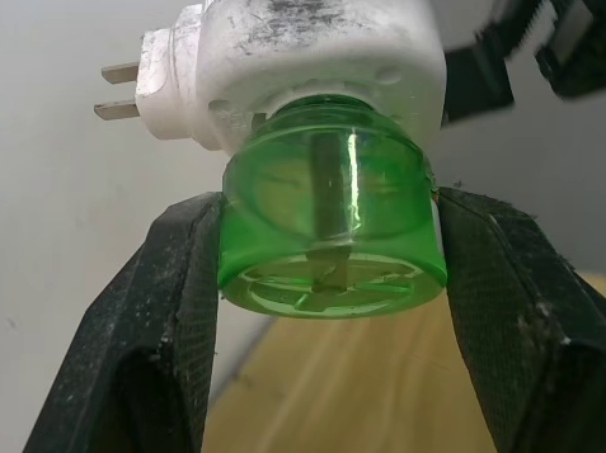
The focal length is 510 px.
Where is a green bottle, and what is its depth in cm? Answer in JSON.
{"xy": [332, 235], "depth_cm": 8.0}
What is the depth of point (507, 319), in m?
0.069
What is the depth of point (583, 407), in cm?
6.0
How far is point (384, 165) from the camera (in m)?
0.086
